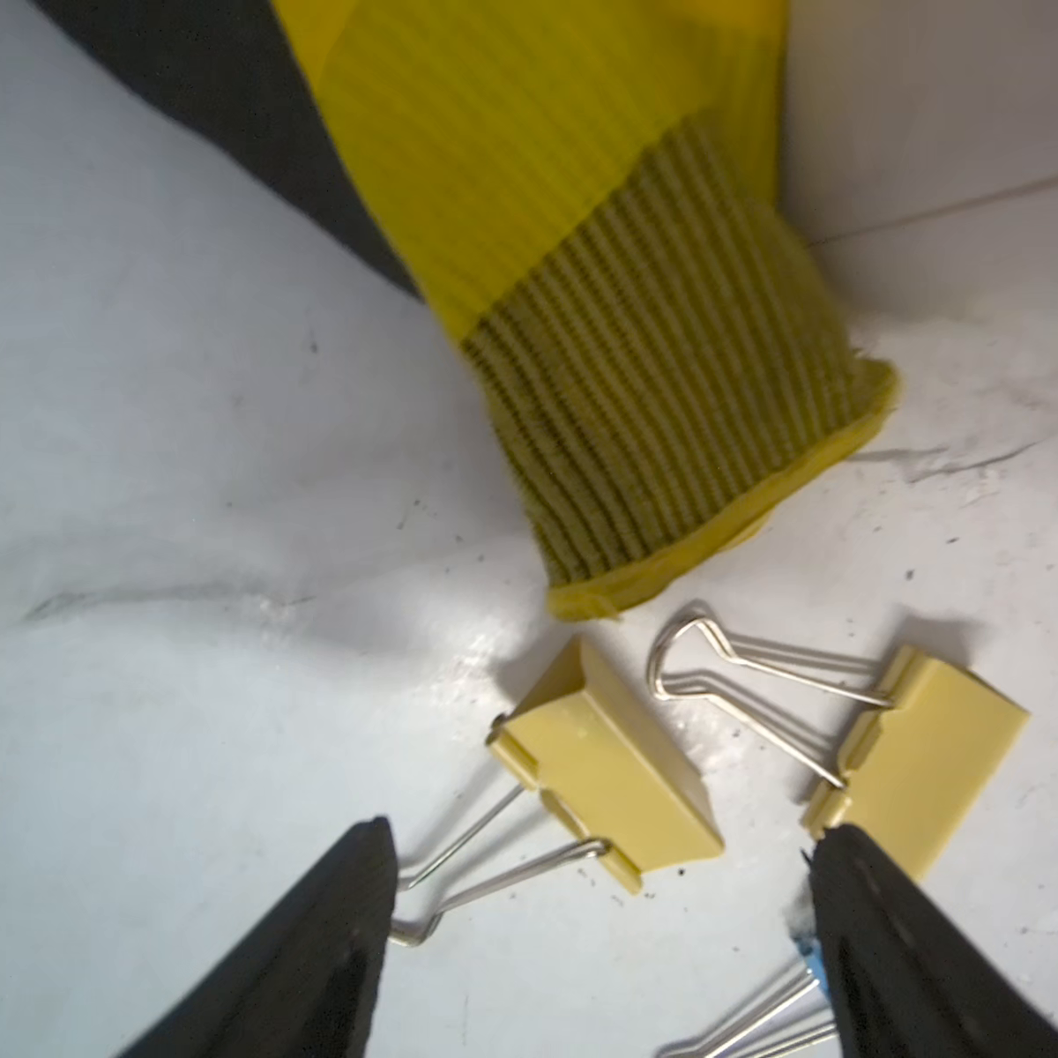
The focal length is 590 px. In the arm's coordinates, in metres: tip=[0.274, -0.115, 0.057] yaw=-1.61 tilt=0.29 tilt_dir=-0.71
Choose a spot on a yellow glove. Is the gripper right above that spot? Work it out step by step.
Yellow glove: pixel (604, 273)
Where the gripper would land: (591, 756)
Gap right in the picture: about 0.000 m
Gap up in the picture: about 0.083 m
Picture right, in the arm's axes = (cos(yaw), sin(yaw)) = (cos(-1.61), sin(-1.61)) = (-0.039, -0.999)
Picture up, in the arm's axes = (-sin(yaw), cos(yaw)) = (0.999, -0.039)
Move = gap right * picture right + gap up * picture up = 0.000 * (-0.039, -0.999) + 0.083 * (0.999, -0.039) = (0.083, -0.003) m
Goal = tip + move = (0.274, -0.115) + (0.083, -0.003) = (0.357, -0.118) m
Length of the move = sqrt(0.083^2 + (-0.003)^2) = 0.083 m
Lined up (within 0.02 m)? 0.083 >= 0.02, so no
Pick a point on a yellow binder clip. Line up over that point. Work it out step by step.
Yellow binder clip: pixel (608, 780)
Where the gripper would land: (591, 756)
Gap right in the picture: about 0.003 m
Gap up in the picture: about -0.007 m
Picture right, in the arm's axes = (cos(yaw), sin(yaw)) = (cos(-1.61), sin(-1.61)) = (-0.039, -0.999)
Picture up, in the arm's axes = (-sin(yaw), cos(yaw)) = (0.999, -0.039)
Move = gap right * picture right + gap up * picture up = 0.003 * (-0.039, -0.999) + (-0.007) * (0.999, -0.039) = (-0.007, -0.003) m
Goal = tip + move = (0.274, -0.115) + (-0.007, -0.003) = (0.267, -0.118) m
Length of the move = sqrt((-0.007)^2 + (-0.003)^2) = 0.008 m
Lined up before moving (within 0.02 m)? 0.008 < 0.02, so yes
